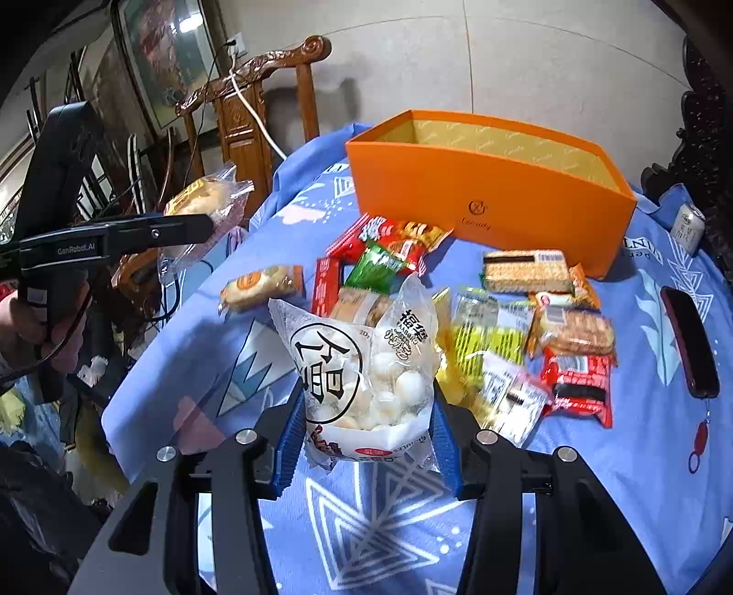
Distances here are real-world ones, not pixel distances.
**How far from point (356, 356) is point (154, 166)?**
~1.660 metres

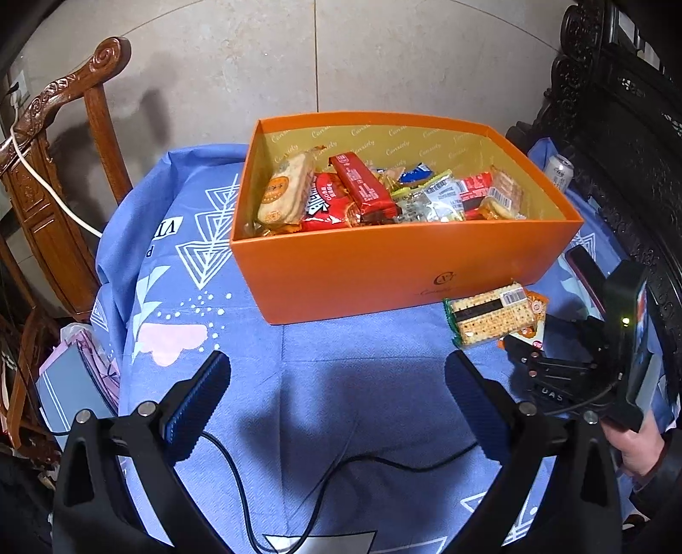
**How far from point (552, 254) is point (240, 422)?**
~0.352 metres

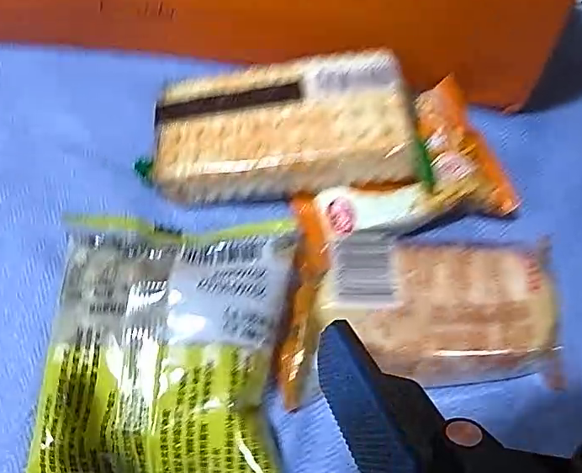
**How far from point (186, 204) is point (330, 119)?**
~0.059 metres

